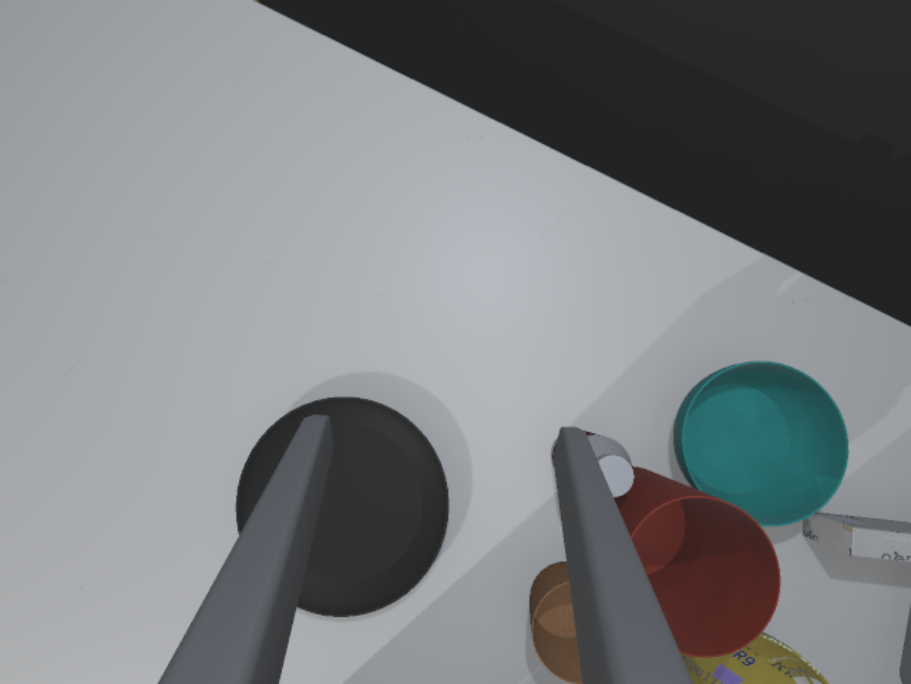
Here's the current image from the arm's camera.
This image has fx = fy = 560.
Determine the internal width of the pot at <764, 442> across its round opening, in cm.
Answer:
14
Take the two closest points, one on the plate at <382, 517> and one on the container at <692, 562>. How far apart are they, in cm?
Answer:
13
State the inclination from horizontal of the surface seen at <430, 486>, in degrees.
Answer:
29
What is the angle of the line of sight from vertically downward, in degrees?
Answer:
6
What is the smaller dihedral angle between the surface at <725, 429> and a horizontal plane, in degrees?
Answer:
0
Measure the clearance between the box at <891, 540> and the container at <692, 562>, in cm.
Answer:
11
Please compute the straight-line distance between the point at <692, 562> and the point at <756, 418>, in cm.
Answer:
16
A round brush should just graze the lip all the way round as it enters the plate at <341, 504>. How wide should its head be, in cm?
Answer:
20
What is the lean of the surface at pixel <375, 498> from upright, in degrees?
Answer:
90
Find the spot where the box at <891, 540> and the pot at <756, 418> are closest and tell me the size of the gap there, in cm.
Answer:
2
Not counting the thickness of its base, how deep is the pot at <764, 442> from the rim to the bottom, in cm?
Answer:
6
